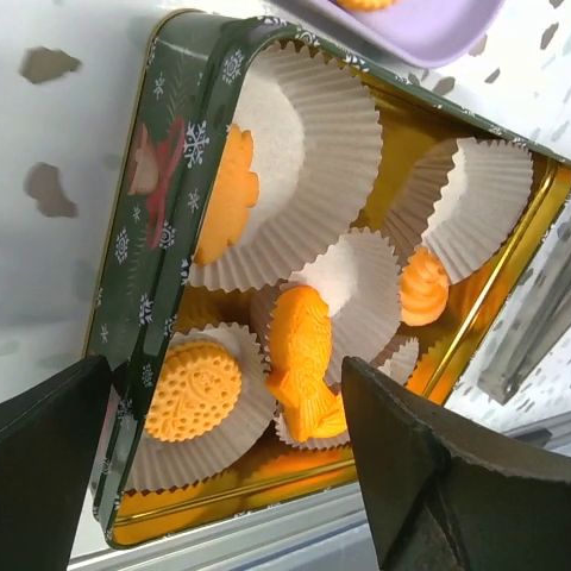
[request] Measure the sideways offset of the round dotted cookie at pixel x=200, y=377 from the jaws.
[reply] Left: 0.4 in.
[request] From the fingertips, how far forward (along the gripper axis) is the lilac tray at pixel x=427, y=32?
A) 4.3 in
B) 2.5 in
[reply] A)
[request] By how much should the gripper move forward to bring its tips level with the round dotted cookie at pixel x=200, y=377?
[reply] 0.3 in.
[request] In the photo, does the lilac tray appear to the left of the hand?
A) Yes
B) No
[reply] B)
